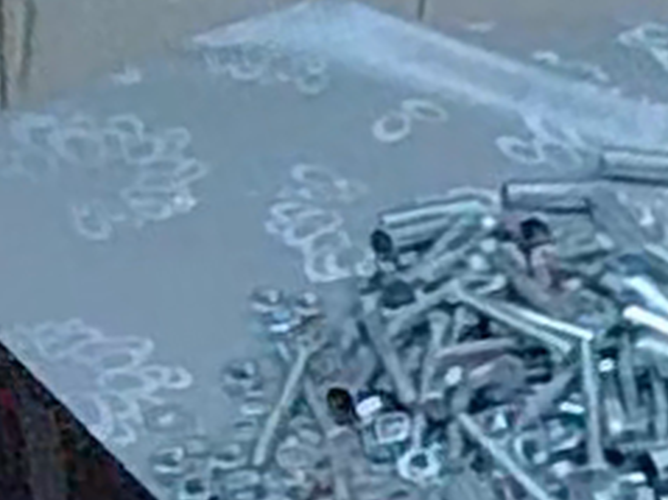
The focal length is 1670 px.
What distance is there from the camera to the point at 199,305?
0.604 m

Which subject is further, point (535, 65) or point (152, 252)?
point (535, 65)

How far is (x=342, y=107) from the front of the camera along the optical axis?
2.376ft

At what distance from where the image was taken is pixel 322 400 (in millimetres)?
567

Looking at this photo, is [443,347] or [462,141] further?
[462,141]

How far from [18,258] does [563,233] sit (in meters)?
0.210

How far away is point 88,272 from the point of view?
622 millimetres

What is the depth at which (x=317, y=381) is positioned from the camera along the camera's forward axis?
1.887 ft

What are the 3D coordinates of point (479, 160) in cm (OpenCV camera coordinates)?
(5.9, -3.6, 69.3)

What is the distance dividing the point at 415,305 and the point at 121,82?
0.191 metres

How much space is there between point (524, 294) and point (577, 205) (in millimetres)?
77

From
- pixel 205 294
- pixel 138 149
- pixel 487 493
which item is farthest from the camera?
pixel 138 149

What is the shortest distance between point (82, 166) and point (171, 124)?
4.5 centimetres

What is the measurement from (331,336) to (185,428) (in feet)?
0.217

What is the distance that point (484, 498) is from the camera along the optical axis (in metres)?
0.529

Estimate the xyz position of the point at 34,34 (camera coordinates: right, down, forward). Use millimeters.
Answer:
(-251, -181, 1400)

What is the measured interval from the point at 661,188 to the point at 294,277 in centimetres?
16.6

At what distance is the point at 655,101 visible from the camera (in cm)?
73.2

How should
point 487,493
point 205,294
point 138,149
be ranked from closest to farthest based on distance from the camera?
point 487,493 < point 205,294 < point 138,149

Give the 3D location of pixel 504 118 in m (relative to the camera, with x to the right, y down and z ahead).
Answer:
(0.072, -0.056, 0.721)

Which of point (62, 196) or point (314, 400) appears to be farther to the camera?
point (62, 196)

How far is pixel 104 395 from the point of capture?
566 millimetres

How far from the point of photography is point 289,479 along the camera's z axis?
542 millimetres
